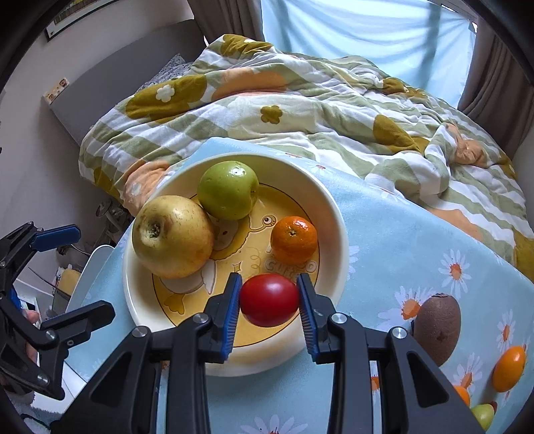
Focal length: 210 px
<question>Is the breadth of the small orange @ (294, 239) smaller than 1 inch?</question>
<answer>nope</answer>
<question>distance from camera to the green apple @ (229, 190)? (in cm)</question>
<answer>Roughly 16.2 centimetres from the viewpoint.</answer>
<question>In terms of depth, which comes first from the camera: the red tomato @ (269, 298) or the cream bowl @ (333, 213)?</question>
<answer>It looks like the red tomato is nearer.</answer>
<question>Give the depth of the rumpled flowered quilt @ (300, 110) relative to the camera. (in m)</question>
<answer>The depth is 0.514 metres.</answer>
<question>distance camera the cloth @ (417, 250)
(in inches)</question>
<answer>Somewhere near 6.5 inches.</answer>
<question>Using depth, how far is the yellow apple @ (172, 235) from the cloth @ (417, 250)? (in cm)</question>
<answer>21.9 centimetres or so.</answer>
